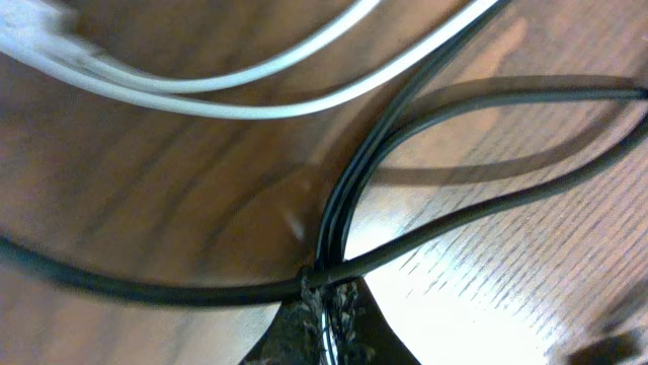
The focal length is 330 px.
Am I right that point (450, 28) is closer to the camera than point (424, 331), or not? Yes.
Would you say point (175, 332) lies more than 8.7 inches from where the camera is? No.
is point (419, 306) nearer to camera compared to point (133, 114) No.
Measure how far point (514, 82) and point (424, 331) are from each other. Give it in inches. 3.4 inches.
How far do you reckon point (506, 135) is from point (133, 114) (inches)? 4.3 inches.
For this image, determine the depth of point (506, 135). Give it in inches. 4.1 inches.
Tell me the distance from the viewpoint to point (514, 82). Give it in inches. 4.0 inches.
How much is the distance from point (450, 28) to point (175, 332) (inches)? 4.8 inches.
